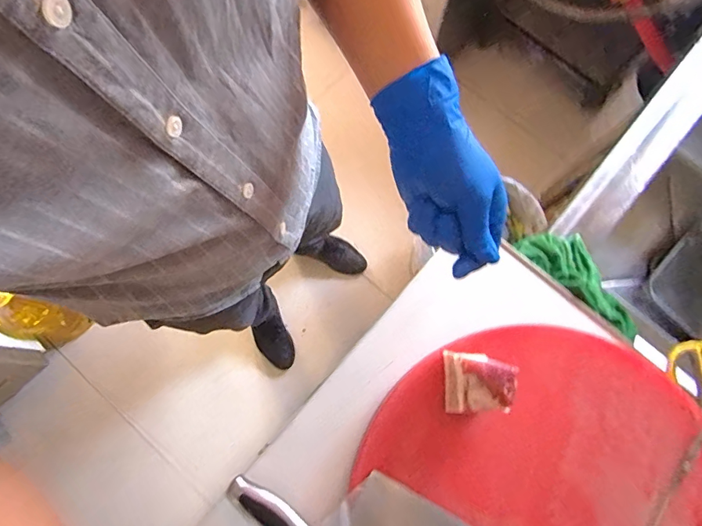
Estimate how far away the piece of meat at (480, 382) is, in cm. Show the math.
Edges: (444, 382), (517, 382)
Real size ≈ 7.4 cm
Size in the image = 517 - 444 = 73 px
Focal length ≈ 420 px
Depth = focal length × real size / size in the image = 420 × 7.4 / 73 = 42.6 cm
